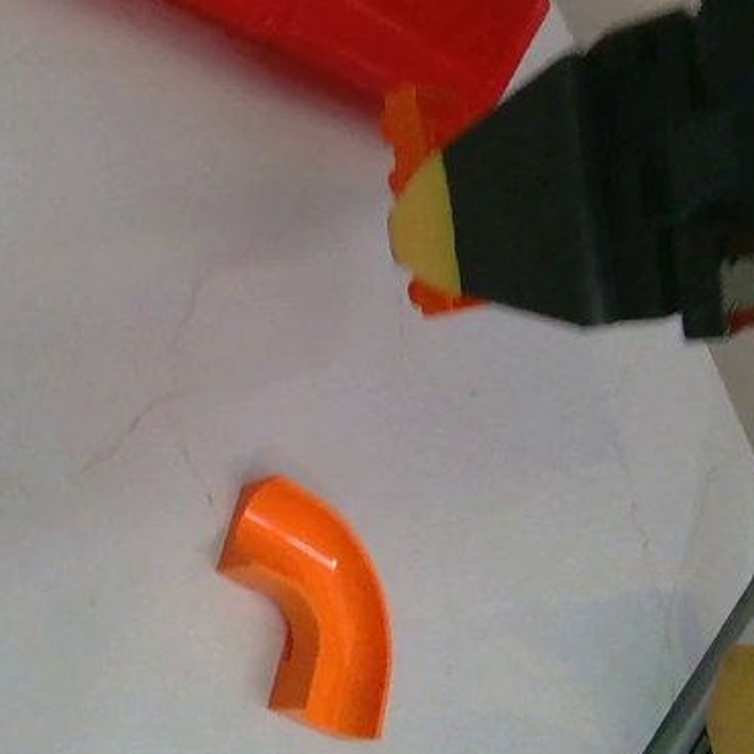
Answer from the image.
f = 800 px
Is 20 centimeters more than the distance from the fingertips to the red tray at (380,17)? No.
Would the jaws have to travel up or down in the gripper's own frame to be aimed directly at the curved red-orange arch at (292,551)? Down.
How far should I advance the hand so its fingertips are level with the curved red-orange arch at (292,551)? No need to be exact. 5 inches.
